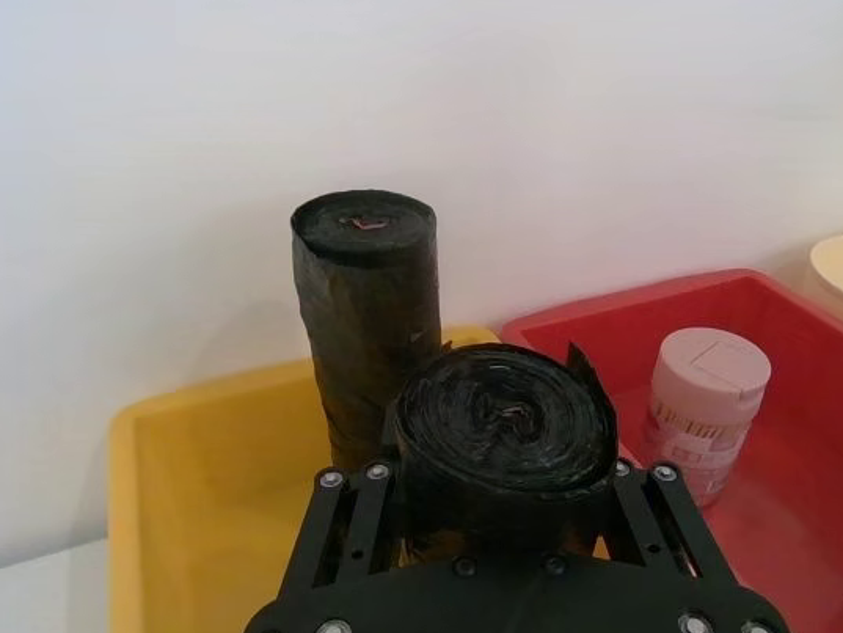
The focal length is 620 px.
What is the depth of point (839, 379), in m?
0.349
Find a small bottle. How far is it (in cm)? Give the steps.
Location: (713, 374)
Edge pixels: (652, 398), (747, 429)
Apparent size = √((747 - 652)² + (429 - 398)²) = 100 px
Real size ≈ 4.6 cm
Depth = focal length × real size / apparent size = 620 × 4.6 / 100 = 28.5 cm
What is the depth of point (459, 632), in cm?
11.0
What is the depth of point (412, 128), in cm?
26.2
